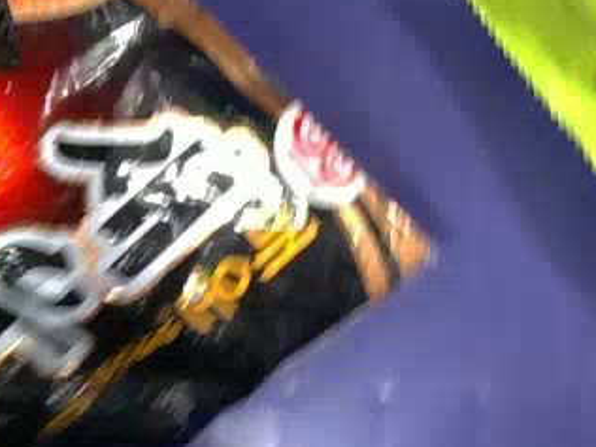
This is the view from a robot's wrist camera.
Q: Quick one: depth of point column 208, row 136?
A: Roughly 18.8 cm.
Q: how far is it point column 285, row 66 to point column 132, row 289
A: It's about 7.6 cm.
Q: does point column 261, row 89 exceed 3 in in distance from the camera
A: Yes
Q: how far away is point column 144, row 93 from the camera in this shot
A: That's 18.7 cm.
